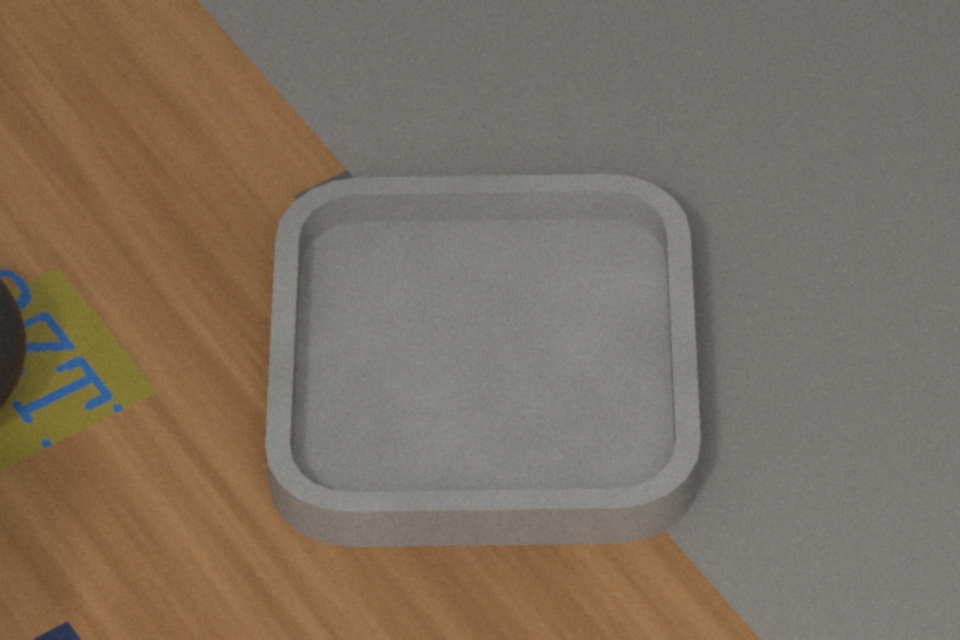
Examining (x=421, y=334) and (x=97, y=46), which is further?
(x=97, y=46)

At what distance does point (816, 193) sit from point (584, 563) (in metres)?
0.12

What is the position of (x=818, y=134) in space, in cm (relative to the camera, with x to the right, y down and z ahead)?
(8.3, -4.5, 91.3)

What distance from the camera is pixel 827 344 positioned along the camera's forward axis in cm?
86.9

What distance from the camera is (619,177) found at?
0.89 m

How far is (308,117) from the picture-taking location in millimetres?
921

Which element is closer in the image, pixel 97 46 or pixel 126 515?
pixel 126 515

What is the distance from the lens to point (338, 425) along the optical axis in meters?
0.85

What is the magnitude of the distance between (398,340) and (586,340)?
44 millimetres

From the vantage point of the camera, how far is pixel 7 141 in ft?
3.01

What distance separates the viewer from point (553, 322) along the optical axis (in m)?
0.87

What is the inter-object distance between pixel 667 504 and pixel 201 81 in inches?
7.12

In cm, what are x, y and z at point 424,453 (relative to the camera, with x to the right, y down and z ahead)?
(-1.3, 3.0, 84.5)

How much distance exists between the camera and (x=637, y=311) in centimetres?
87.2

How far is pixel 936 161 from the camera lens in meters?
0.91

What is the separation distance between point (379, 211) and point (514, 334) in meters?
0.05

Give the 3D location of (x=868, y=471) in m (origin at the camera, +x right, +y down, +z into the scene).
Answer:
(0.087, 0.034, 0.844)

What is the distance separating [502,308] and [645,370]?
0.04 m

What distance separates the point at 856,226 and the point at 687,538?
10.3 cm

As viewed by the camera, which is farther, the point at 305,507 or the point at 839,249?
the point at 839,249

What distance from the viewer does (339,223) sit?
892 mm
